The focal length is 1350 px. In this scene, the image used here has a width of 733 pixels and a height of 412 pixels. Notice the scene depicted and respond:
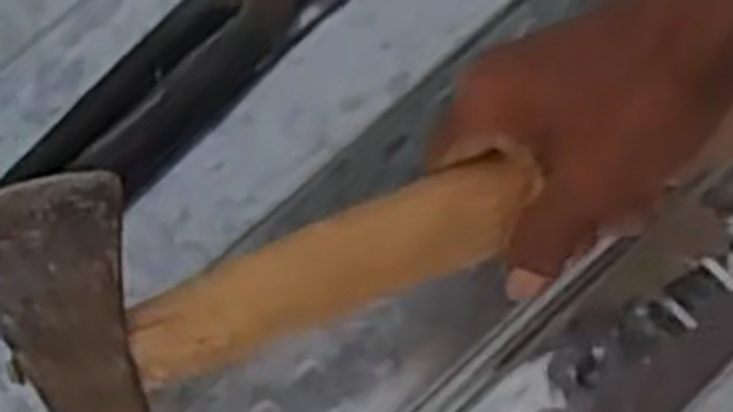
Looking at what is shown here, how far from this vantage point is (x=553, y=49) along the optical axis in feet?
1.534

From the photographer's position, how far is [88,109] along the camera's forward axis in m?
0.554

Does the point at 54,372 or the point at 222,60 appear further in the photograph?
the point at 222,60

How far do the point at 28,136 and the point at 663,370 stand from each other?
28.8 centimetres

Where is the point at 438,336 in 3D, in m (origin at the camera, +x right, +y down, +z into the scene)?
(0.031, 0.057, 0.597)

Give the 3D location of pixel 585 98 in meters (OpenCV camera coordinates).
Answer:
(0.073, -0.036, 0.464)

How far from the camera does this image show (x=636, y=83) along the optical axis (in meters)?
0.462

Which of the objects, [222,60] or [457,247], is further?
[222,60]

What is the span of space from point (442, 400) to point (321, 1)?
181 mm

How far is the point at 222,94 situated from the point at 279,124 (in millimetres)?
27

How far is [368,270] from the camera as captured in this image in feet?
1.609

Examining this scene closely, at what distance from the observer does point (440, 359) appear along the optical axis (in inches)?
23.41

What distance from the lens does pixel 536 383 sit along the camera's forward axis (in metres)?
0.591

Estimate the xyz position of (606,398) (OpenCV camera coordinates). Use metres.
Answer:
(0.101, 0.081, 0.590)

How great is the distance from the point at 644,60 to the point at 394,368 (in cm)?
19.5

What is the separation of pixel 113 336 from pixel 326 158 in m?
0.138

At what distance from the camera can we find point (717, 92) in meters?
0.464

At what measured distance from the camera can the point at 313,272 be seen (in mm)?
486

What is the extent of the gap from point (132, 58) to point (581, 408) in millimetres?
241

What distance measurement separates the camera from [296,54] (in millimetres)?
578

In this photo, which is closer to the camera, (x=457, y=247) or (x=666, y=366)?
(x=457, y=247)
